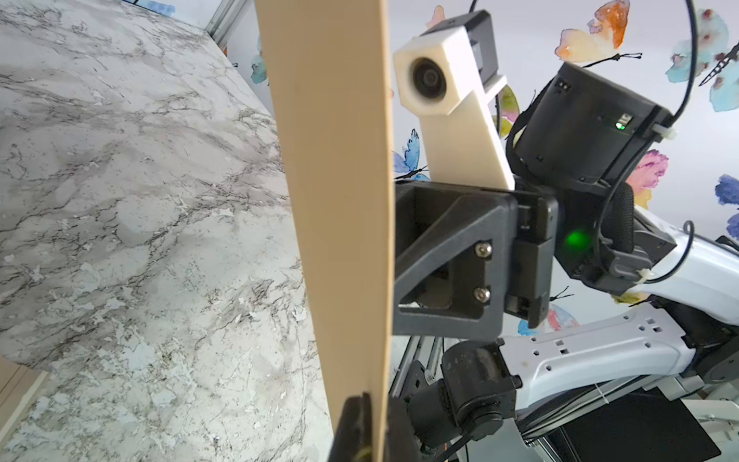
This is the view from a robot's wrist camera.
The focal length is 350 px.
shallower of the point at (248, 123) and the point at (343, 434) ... the point at (343, 434)
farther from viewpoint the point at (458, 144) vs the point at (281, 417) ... the point at (281, 417)
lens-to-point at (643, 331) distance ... 39.5cm
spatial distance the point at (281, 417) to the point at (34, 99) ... 38.5cm
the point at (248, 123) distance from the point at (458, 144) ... 56.6cm
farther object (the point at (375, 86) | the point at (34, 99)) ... the point at (34, 99)
